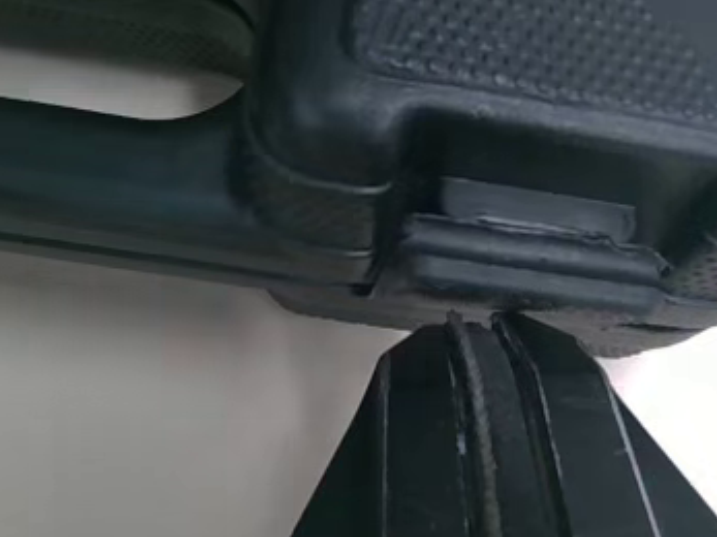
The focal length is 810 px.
For this image, determine the depth of the latch at 532,253.
(A) 3 inches
(B) 5 inches
A
The surface at 302,5 is how far from the camera? Roughly is fine.
3 inches
The surface at 701,145 — depth? Roughly is fine.
3 inches
Tell me how far into the scene the surface at 701,137 sits, measured from the camera.
(A) 5 inches
(B) 9 inches
(C) 3 inches
C
Guess how far the surface at 577,195 is from the lens.
(A) 5 inches
(B) 3 inches
B
